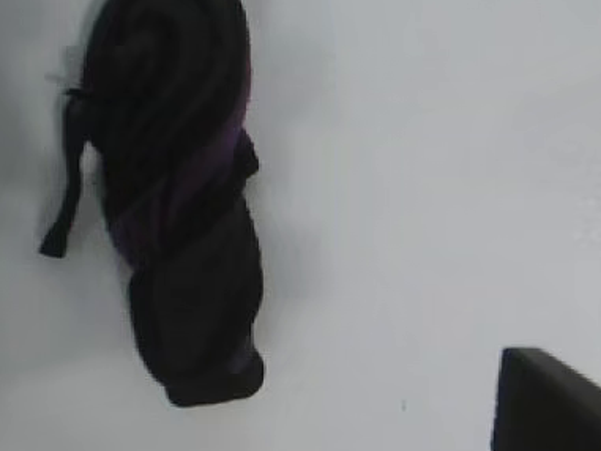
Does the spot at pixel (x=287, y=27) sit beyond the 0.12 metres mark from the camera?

Yes.

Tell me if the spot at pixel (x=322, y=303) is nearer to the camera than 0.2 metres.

No.

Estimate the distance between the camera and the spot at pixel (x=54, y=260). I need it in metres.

0.243

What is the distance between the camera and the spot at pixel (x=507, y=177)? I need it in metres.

0.237

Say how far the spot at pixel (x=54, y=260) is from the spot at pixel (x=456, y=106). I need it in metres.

0.128

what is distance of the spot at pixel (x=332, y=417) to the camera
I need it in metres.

0.236

